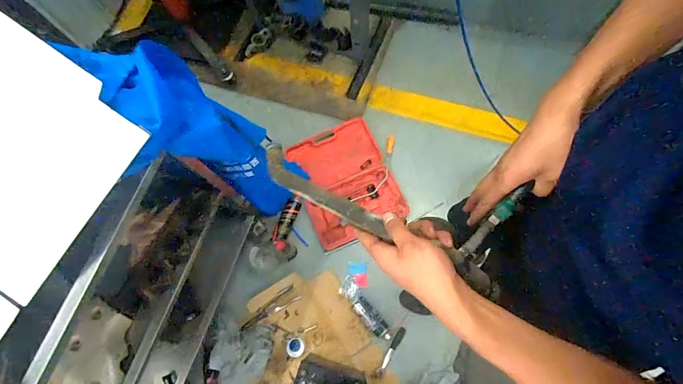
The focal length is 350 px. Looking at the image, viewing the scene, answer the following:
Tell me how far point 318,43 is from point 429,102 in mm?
615

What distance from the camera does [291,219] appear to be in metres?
1.447

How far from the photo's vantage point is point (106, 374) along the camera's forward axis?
93.1cm

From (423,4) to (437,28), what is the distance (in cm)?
20.5

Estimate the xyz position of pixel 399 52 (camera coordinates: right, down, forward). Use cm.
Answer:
(27.8, -67.1, 166.3)

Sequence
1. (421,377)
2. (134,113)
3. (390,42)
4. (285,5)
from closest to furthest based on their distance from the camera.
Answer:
(134,113), (421,377), (285,5), (390,42)

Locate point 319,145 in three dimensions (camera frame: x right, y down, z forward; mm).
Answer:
(-99, -205, 1525)

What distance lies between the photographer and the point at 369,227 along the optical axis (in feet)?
1.517

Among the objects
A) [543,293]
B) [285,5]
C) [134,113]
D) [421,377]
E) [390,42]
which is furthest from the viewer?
[390,42]

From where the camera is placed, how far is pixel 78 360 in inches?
35.46

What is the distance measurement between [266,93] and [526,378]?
151.2 cm

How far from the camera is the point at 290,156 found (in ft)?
4.905

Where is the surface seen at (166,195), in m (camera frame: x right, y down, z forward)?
(-0.502, 0.011, 0.990)

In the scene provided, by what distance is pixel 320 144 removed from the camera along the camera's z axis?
61.07 inches

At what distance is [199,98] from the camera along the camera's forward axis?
0.777 metres

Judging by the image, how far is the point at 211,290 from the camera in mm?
1332

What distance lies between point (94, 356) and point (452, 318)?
99.9 centimetres

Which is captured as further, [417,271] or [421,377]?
[421,377]

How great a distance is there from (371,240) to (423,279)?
84mm

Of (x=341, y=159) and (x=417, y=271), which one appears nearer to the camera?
(x=417, y=271)

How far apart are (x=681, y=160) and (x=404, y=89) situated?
1356mm

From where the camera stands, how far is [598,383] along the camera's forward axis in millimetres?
331

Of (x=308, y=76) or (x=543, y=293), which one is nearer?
(x=543, y=293)
